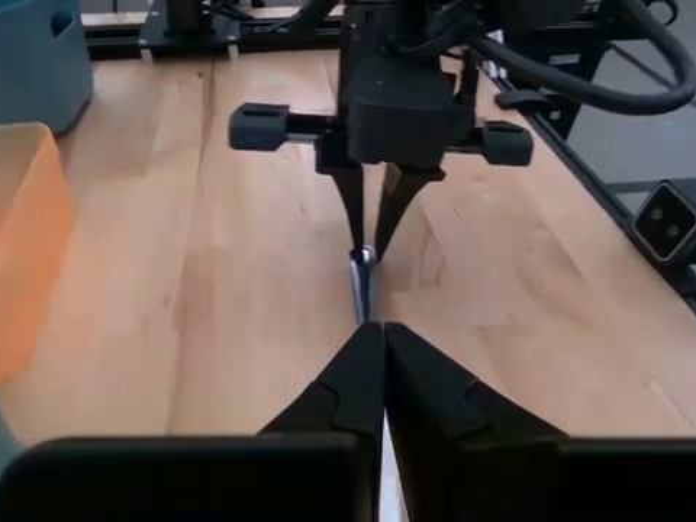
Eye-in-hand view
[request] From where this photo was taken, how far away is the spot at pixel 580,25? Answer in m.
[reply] ~0.659 m
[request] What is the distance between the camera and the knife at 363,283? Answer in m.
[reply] ~0.318 m
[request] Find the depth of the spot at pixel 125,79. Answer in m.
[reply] ~0.550 m
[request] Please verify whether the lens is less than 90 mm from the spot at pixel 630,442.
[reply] Yes
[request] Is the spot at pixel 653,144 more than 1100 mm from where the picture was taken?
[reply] Yes
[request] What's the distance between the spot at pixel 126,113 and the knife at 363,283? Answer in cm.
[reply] ~34.3 cm
